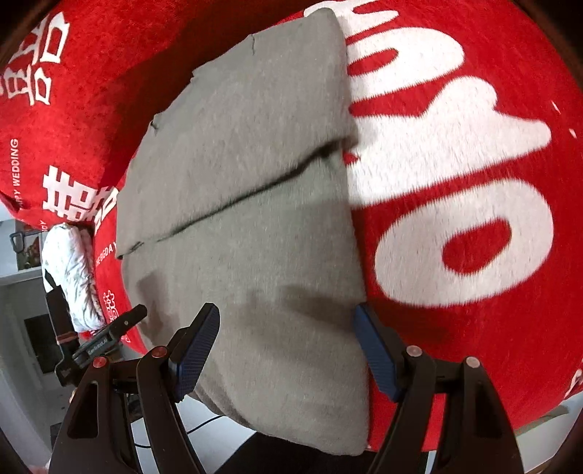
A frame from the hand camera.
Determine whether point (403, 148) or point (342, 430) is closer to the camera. point (403, 148)
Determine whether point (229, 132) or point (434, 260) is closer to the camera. point (434, 260)
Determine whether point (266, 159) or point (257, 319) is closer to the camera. point (266, 159)
